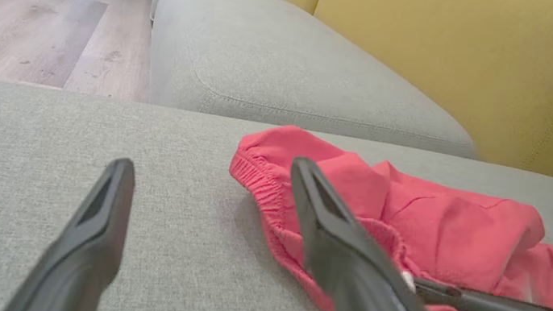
the garment near [420, 226] or the spot at pixel [189, 276] nearer camera - The spot at pixel [189, 276].
nearer item, the spot at pixel [254, 29] vs the spot at pixel [124, 27] - The spot at pixel [254, 29].
the yellow-backed sofa near [499, 16] camera range - 83.7 cm.
line length the spot at pixel [359, 183] to the yellow-backed sofa near [499, 16] - 76.3 cm.
estimated depth of the spot at pixel [318, 0] - 161.5 cm.
the spot at pixel [79, 187] range from camera - 23.1 cm.
the spot at pixel [359, 183] depth (from camera) - 24.9 cm.
